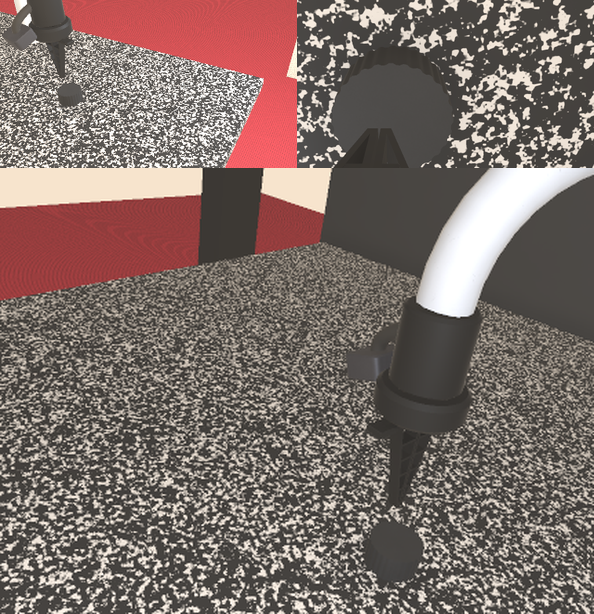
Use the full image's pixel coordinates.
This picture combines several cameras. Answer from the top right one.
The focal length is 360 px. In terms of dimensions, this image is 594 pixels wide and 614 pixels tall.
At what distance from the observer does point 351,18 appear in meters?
0.16

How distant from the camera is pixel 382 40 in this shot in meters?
0.17

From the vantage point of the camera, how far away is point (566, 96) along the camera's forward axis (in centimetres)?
18.9

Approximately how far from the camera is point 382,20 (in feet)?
0.54

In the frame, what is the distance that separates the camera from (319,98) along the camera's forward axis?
0.18 meters

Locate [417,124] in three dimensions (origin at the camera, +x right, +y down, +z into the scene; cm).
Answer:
(-1.2, 1.7, 15.6)

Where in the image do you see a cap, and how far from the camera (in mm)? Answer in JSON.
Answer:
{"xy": [395, 102], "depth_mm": 151}

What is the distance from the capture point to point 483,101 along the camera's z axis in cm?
18.5

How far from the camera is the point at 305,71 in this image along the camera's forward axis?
170 mm

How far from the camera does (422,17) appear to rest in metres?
0.17

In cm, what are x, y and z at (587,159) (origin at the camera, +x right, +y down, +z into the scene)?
(7.7, 4.1, 20.4)
